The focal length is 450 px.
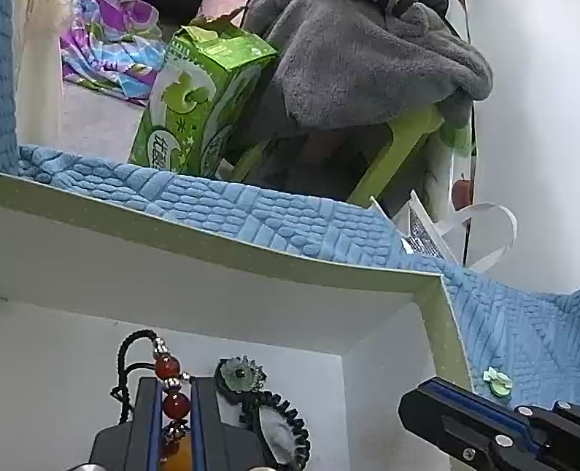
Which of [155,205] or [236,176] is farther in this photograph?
[236,176]

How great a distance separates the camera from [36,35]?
0.488m

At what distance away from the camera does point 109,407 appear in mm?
215

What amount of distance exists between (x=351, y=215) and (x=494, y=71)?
664 millimetres

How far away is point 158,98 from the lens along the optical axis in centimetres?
69.0

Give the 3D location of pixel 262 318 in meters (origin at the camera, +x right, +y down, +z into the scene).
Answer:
(-0.015, 0.046, 0.250)

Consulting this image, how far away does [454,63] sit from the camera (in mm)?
606

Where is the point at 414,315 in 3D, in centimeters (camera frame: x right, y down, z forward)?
(7.3, 4.3, 24.7)

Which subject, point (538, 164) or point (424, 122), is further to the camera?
point (538, 164)

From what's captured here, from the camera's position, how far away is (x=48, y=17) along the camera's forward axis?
1.590ft

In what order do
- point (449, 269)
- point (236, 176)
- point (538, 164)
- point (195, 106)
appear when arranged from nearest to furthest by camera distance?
point (449, 269) → point (195, 106) → point (538, 164) → point (236, 176)

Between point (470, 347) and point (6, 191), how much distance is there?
0.399 metres

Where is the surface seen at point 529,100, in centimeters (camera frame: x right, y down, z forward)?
(48.6, -26.5, 76.7)

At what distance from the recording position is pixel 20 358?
0.673 ft

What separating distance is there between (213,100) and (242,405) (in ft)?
1.690

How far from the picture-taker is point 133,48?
3.419 feet

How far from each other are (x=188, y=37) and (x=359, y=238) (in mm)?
431

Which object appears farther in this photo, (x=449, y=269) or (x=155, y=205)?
(x=449, y=269)

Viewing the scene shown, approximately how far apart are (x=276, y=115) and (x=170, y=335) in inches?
22.55

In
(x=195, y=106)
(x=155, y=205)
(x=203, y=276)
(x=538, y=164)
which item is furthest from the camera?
(x=538, y=164)

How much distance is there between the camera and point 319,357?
0.301m

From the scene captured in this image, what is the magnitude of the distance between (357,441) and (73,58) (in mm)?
1064

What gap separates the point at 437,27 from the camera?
65.7 centimetres
